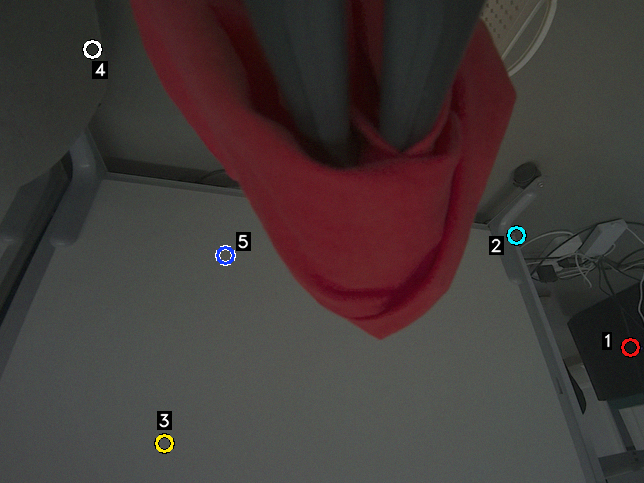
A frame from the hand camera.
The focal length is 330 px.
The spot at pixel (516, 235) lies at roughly one hundred two centimetres from the camera.
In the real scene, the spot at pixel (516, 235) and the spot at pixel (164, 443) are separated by one hundred seven centimetres, point to point.
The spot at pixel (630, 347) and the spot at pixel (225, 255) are one hundred seventy-four centimetres apart.
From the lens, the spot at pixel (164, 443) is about forty-seven centimetres away.
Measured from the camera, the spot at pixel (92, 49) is forty-one centimetres away.
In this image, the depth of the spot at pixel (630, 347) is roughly one hundred twenty-eight centimetres.
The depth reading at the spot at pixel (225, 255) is sixty-five centimetres.
